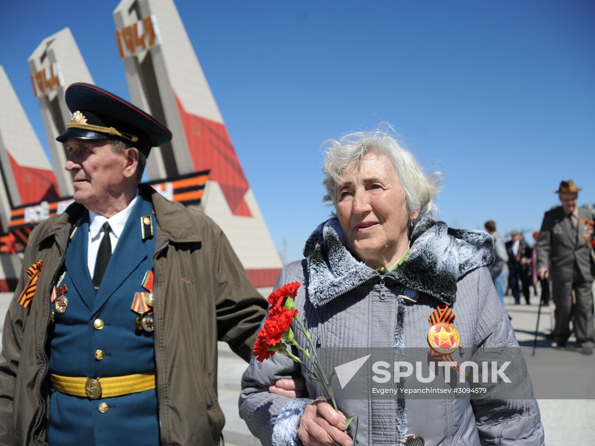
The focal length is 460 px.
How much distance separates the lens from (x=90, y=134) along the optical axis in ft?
7.47

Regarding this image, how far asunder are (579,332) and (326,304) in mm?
5544

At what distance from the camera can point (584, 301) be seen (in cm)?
590

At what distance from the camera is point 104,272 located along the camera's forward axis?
220 centimetres

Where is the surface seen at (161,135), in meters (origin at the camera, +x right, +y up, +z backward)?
(-0.76, 0.49, -2.55)

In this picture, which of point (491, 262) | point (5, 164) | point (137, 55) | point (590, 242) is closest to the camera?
point (491, 262)

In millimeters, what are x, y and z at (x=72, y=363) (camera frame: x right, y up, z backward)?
(-1009, -632, -2044)

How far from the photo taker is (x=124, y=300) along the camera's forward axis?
208cm

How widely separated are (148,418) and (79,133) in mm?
1397

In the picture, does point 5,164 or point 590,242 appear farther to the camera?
point 5,164

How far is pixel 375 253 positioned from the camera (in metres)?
1.67

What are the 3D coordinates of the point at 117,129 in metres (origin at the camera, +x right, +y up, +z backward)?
(-0.93, 0.48, -2.35)

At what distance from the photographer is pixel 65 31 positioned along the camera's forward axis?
2143 cm

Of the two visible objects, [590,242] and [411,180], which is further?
[590,242]

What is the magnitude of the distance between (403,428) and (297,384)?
41 cm

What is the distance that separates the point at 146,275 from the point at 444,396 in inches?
54.8

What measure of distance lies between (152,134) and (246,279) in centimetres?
95

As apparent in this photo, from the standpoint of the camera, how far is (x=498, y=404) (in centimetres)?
159

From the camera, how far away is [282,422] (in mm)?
1567

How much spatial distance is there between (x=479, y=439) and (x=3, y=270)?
92.7 ft

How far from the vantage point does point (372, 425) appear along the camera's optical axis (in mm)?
1517

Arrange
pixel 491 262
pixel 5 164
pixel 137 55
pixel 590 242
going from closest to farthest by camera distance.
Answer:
pixel 491 262 → pixel 590 242 → pixel 137 55 → pixel 5 164

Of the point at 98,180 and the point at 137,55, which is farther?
the point at 137,55
